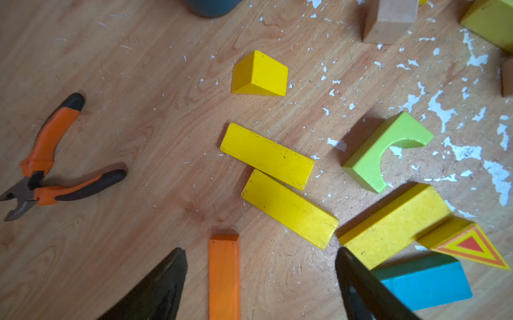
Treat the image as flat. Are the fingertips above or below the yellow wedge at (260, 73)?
below
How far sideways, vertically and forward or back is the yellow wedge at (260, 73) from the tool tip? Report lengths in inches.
right 0.0; up 3.0; forward 4.6
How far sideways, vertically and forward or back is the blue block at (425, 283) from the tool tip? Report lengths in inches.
right 5.5; down 2.8; forward 1.1
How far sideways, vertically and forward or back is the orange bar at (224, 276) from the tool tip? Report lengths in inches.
left 1.3; down 3.6; forward 1.7
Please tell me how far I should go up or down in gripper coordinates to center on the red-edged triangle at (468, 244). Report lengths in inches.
down 1.2
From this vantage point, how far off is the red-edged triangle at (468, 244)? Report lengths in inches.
5.3
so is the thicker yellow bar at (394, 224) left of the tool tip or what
no
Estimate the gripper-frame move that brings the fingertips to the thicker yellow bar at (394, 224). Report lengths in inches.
right 4.6; down 1.3; forward 2.0
